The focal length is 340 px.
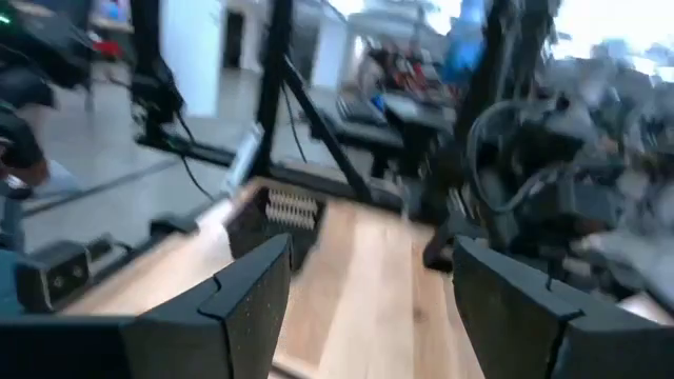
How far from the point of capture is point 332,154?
0.663 meters

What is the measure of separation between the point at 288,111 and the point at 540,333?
0.672 m

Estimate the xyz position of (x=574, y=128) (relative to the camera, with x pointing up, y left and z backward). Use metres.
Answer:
(0.054, -0.210, -0.299)

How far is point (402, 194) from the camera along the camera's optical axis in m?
0.723

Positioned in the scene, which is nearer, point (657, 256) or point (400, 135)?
point (400, 135)

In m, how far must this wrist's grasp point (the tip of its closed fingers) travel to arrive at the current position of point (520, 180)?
0.273

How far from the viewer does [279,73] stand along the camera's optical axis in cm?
63.0

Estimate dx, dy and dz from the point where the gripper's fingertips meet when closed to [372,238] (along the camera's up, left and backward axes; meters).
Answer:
(-0.060, -0.047, -0.451)

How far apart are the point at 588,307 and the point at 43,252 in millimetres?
374

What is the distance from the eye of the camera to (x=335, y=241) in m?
0.527

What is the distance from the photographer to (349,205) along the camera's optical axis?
0.670m

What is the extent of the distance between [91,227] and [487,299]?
89.43 inches

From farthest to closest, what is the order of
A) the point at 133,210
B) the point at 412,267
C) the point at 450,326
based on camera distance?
the point at 133,210 > the point at 412,267 > the point at 450,326

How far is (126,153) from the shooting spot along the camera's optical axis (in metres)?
2.865

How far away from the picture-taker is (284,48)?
0.615 metres

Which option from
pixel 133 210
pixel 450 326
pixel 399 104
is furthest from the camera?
pixel 133 210

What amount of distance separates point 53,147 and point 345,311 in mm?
3223

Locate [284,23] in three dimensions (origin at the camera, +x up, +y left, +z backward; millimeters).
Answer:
(294, 92, -600)

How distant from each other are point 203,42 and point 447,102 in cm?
347.4

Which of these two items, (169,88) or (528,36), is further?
(169,88)

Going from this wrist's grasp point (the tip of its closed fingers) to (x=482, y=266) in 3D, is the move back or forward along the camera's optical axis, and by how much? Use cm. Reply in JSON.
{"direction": "back", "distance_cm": 2.7}

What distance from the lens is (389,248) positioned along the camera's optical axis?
1.765 feet

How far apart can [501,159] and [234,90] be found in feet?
17.496

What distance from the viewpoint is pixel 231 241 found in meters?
0.405

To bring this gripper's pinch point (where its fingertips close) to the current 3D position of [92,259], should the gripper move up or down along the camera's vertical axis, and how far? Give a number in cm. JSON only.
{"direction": "down", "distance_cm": 4.8}

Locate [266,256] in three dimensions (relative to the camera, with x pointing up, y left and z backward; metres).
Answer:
(-0.017, 0.018, -0.086)

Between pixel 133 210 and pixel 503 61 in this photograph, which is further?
pixel 133 210
